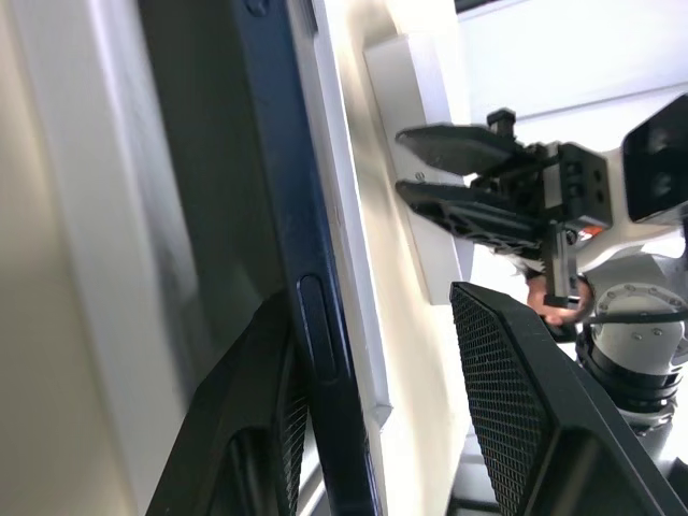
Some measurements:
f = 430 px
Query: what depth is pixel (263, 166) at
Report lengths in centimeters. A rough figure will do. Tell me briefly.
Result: Along the camera's viewing axis, pixel (263, 166) is 7 centimeters out.
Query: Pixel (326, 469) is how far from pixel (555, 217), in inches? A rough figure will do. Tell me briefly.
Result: The direct distance between pixel (555, 217) and pixel (326, 469) works out to 6 inches.
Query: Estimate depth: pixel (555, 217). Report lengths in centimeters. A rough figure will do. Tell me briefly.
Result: The range from the camera to pixel (555, 217) is 19 centimeters.
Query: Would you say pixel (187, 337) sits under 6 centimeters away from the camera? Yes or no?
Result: no
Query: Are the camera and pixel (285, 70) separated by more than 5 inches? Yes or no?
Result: no
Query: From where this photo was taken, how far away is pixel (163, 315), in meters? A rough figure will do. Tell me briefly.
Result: Looking through the camera, pixel (163, 315) is about 0.09 meters away.
